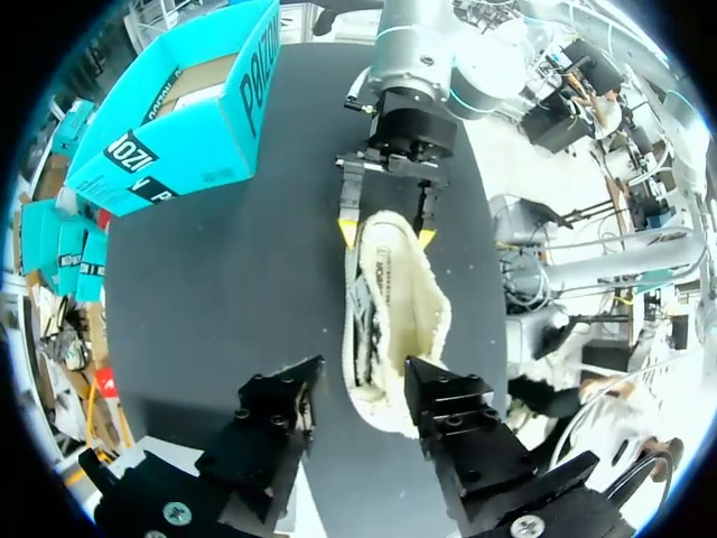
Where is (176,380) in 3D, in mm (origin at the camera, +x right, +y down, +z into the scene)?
(-262, 145, 224)

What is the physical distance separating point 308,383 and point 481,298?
0.326 m

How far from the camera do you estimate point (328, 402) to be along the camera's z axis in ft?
0.885

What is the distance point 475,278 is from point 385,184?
19.6 cm

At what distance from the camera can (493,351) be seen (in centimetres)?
33.3

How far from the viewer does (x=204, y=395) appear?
23.3 cm

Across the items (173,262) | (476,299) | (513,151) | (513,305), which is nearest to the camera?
(173,262)

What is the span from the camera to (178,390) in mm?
223

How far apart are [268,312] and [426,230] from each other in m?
0.214

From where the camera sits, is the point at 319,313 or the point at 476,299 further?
the point at 476,299

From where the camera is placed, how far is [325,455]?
257 millimetres

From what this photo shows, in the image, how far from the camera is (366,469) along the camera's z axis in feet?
0.872

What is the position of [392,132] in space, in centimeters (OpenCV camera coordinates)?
(2.4, -12.5, 18.0)

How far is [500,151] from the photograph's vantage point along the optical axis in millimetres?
1384

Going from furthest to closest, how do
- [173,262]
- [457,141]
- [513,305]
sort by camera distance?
[513,305], [457,141], [173,262]

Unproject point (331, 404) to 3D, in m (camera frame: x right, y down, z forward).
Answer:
(-0.044, 0.165, 0.271)

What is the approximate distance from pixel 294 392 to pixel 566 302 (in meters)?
1.357

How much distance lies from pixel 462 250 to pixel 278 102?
391mm

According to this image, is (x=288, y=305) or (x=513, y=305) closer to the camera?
(x=288, y=305)

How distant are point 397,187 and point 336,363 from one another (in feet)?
0.838

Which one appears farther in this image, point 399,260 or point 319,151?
point 319,151

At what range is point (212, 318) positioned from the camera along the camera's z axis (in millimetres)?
251

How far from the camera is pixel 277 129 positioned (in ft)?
0.974
